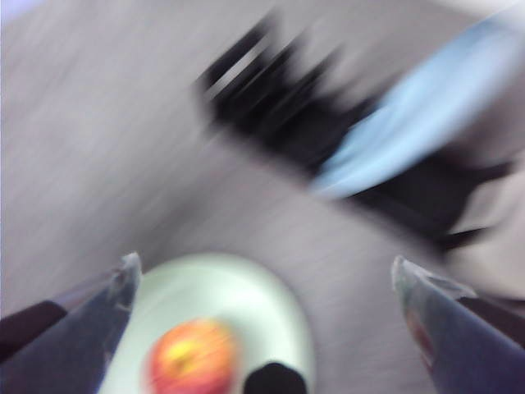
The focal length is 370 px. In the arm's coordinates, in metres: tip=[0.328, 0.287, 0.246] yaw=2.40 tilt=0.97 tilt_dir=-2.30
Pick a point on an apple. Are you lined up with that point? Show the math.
Apple: at (190, 357)
Spot straight below the gripper: (270, 372)
Offset right in the picture ~ -0.059 m
Offset up in the picture ~ 0.000 m
Picture right, in the arm's axes = (cos(yaw), sin(yaw)) = (cos(2.40), sin(2.40)) = (-0.737, 0.675)
Picture up, in the arm's axes = (-sin(yaw), cos(yaw)) = (-0.675, -0.737)
Move = offset right * picture right + offset up * picture up = -0.059 * (-0.737, 0.675) + 0.000 * (-0.675, -0.737) = (0.043, -0.040) m
Target = tip + move = (0.328, 0.287) + (0.043, -0.040) = (0.371, 0.247) m
Length of the move = sqrt(0.043**2 + (-0.040)**2) = 0.059 m
Lined up (within 0.02 m)? 0.059 >= 0.02, so no
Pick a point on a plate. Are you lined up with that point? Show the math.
Plate: at (247, 304)
Spot straight below the gripper: (270, 372)
Offset right in the picture ~ -0.023 m
Offset up in the picture ~ 0.059 m
Picture right, in the arm's axes = (cos(yaw), sin(yaw)) = (cos(2.40), sin(2.40)) = (-0.737, 0.675)
Picture up, in the arm's axes = (-sin(yaw), cos(yaw)) = (-0.675, -0.737)
Move = offset right * picture right + offset up * picture up = -0.023 * (-0.737, 0.675) + 0.059 * (-0.675, -0.737) = (-0.023, -0.059) m
Target = tip + move = (0.328, 0.287) + (-0.023, -0.059) = (0.305, 0.228) m
Length of the move = sqrt((-0.023)**2 + (-0.059)**2) = 0.063 m
Lined up (within 0.02 m)? 0.063 >= 0.02, so no
